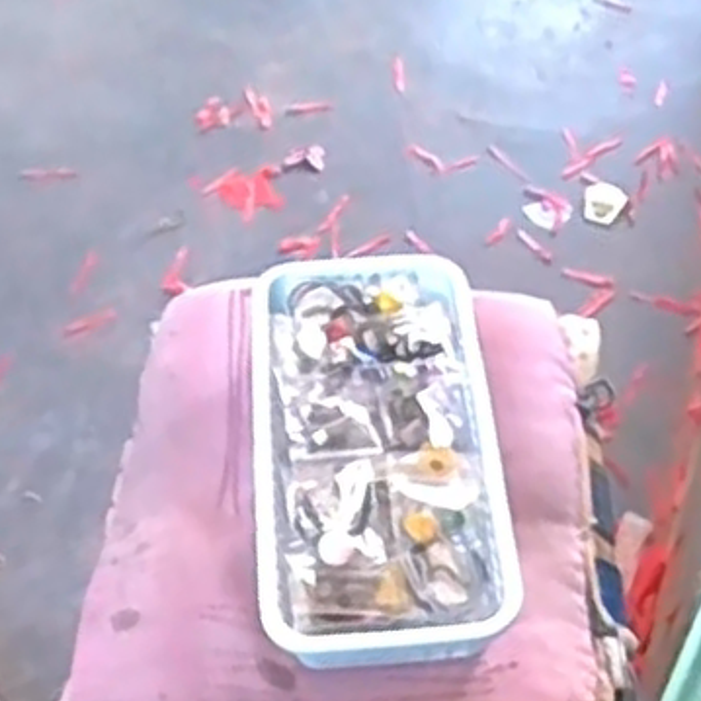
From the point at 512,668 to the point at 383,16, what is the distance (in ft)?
3.536

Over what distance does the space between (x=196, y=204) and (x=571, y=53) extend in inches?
20.26

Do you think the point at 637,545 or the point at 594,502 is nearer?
the point at 594,502

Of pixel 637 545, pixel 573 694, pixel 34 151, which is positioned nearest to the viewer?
pixel 573 694

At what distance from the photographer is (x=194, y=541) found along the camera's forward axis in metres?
0.655

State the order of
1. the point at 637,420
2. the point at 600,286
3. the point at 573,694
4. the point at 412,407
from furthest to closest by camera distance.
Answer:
the point at 600,286 → the point at 637,420 → the point at 412,407 → the point at 573,694

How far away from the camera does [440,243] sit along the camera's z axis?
4.033 feet

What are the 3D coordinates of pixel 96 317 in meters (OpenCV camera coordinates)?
(-0.241, -0.031, 1.156)

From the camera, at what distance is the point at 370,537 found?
0.622 meters

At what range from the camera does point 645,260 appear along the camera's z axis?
123.4 centimetres

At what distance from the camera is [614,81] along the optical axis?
144.6 cm

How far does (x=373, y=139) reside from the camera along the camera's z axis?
1.350m

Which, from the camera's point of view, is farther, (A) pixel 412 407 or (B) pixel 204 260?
(B) pixel 204 260

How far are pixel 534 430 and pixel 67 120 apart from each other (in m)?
0.844

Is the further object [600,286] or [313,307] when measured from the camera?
[600,286]

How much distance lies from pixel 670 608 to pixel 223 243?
57.6cm

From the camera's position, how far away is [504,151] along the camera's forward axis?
52.67 inches

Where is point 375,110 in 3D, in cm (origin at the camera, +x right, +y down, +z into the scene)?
(2.9, -26.8, 138.5)

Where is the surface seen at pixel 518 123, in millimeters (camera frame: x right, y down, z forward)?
(188, -252, 1372)

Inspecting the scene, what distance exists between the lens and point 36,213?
4.163ft

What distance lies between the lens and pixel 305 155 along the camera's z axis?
4.342 feet

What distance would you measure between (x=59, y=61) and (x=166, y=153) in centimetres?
21.7

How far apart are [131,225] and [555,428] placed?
0.655 m
